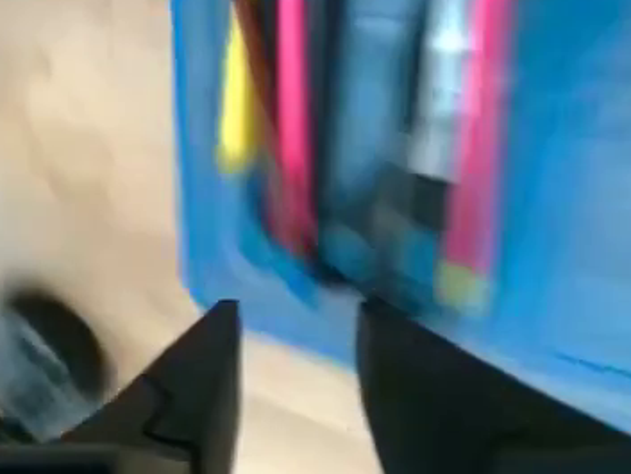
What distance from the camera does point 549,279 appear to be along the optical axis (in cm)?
24.2

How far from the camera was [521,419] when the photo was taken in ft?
0.221

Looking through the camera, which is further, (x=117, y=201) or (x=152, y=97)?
(x=117, y=201)

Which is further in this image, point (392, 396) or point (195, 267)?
point (195, 267)

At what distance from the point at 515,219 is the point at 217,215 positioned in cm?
13.6

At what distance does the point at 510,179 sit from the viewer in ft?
0.741

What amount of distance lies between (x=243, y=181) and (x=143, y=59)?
79 millimetres

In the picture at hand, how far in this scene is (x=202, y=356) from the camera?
8.0cm

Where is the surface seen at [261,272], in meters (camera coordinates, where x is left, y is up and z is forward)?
(0.027, -0.018, 0.286)

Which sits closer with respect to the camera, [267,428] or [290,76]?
[290,76]

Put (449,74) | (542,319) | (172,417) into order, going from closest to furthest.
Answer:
(172,417) → (449,74) → (542,319)

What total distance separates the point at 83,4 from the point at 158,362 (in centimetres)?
25.6

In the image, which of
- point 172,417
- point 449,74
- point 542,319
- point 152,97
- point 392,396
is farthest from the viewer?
point 152,97

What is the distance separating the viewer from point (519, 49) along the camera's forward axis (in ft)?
0.675

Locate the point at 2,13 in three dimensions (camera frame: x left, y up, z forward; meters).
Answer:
(0.174, 0.125, 0.297)

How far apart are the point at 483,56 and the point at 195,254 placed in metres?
0.169

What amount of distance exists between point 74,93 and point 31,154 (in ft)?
0.206

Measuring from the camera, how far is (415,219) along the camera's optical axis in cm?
24.1

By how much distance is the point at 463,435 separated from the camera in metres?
0.069

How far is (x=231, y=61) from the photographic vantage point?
24.4cm

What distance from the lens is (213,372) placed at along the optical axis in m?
0.075

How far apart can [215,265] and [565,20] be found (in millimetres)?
188

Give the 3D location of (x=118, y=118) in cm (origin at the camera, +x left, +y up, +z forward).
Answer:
(10.5, 6.3, 29.7)
